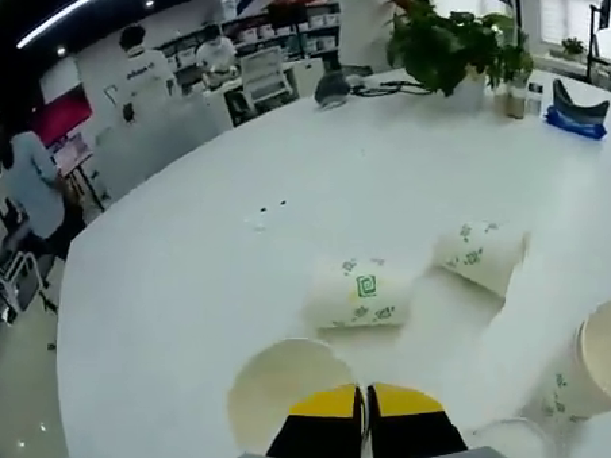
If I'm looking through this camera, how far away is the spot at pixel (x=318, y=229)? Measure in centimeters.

39.9 cm

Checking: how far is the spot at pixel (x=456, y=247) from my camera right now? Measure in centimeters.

24.1 cm

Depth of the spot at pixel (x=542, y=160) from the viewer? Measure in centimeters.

39.1 cm

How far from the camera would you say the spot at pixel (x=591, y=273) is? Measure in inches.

8.0 in

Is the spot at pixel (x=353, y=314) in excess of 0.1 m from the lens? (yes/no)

Yes

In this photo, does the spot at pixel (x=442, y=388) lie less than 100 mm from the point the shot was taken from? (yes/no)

No

